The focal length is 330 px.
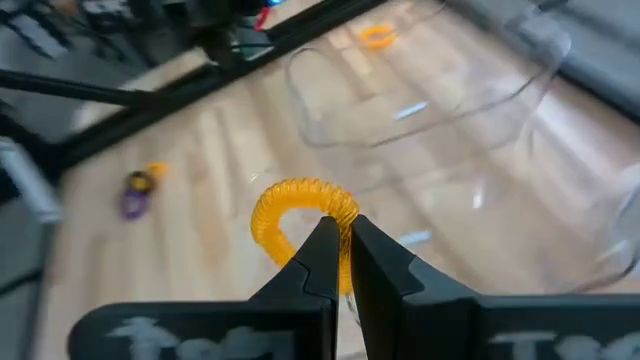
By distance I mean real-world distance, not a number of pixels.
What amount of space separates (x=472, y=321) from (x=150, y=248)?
47.2 centimetres

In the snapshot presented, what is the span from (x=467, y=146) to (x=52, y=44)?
1774mm

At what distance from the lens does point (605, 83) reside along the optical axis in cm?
35.1

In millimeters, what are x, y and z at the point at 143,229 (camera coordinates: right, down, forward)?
(-247, 73, 457)

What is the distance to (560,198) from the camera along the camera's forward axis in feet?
1.032

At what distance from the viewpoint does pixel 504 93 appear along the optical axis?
0.401 meters

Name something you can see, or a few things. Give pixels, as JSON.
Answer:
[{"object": "orange spring keychain", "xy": [300, 205]}]

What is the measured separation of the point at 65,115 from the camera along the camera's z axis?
645mm

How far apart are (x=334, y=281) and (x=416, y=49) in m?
0.502

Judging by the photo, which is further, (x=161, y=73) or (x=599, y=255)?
(x=161, y=73)

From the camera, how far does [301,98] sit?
51.1cm

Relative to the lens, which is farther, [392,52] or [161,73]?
[161,73]

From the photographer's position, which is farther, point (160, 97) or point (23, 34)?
point (23, 34)

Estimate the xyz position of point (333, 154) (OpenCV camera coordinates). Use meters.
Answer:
(0.020, -0.030, 0.429)

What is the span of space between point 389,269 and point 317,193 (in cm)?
4.8

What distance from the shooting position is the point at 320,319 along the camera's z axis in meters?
0.035

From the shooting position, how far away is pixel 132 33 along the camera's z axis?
0.351 meters

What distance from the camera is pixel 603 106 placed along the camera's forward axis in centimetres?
35.3
